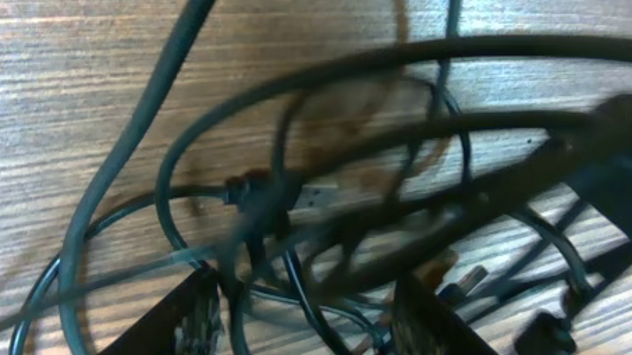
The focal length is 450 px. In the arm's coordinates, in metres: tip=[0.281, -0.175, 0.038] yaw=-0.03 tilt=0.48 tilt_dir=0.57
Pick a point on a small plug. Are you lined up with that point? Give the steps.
Small plug: at (281, 195)
Spot straight below the gripper: (243, 210)
Offset right in the picture: about 0.013 m
Offset up in the picture: about 0.003 m
Picture right, in the arm's axes = (cos(yaw), sin(yaw)) = (cos(-0.03), sin(-0.03)) = (1.000, -0.030)
Picture up, in the arm's axes = (-sin(yaw), cos(yaw)) = (0.030, 1.000)
Move = offset right * picture right + offset up * picture up = 0.013 * (1.000, -0.030) + 0.003 * (0.030, 1.000) = (0.013, 0.003) m
Target = tip + move = (0.281, -0.175) + (0.013, 0.003) = (0.294, -0.172) m
Length of the move = sqrt(0.013^2 + 0.003^2) = 0.013 m
Lined up (within 0.02 m)? 0.013 < 0.02, so yes
